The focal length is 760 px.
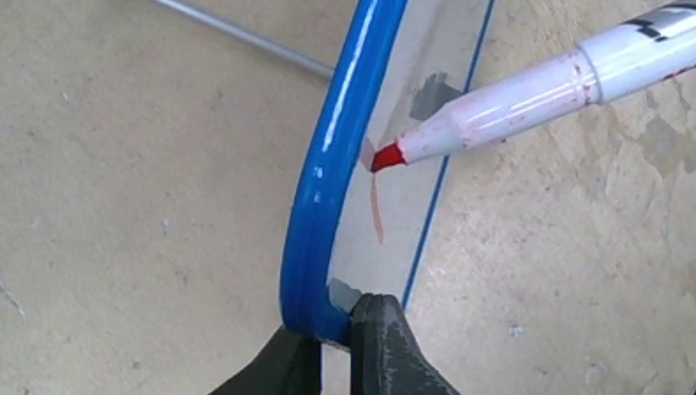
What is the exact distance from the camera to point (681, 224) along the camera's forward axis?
0.362m

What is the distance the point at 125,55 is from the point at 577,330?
22.3 cm

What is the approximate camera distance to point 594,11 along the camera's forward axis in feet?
1.178

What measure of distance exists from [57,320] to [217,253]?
0.195 feet

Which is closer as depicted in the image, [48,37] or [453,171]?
[48,37]

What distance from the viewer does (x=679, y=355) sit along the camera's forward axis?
1.158ft

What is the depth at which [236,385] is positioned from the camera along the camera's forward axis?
0.318 ft

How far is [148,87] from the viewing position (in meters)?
0.286

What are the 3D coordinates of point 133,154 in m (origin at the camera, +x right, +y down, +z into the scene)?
(-0.078, -0.016, 0.282)

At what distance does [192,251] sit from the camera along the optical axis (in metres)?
0.285

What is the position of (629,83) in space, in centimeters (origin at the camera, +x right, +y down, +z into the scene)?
(4.0, -1.6, 10.5)

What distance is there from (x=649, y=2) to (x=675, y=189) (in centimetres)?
9.5

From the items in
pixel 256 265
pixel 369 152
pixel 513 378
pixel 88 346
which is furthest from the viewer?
pixel 513 378

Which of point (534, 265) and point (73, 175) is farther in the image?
point (534, 265)

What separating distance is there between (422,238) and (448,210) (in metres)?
0.020

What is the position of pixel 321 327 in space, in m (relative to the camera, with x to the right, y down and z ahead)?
(-0.004, 0.018, 0.106)

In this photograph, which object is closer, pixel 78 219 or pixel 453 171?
pixel 78 219

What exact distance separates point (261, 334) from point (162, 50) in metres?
0.113

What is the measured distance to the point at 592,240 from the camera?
0.344 m

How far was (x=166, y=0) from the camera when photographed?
28.7cm

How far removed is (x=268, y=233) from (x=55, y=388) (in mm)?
91

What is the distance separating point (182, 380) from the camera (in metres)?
0.278

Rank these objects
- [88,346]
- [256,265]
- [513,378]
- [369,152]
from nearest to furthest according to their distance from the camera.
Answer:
1. [369,152]
2. [88,346]
3. [256,265]
4. [513,378]
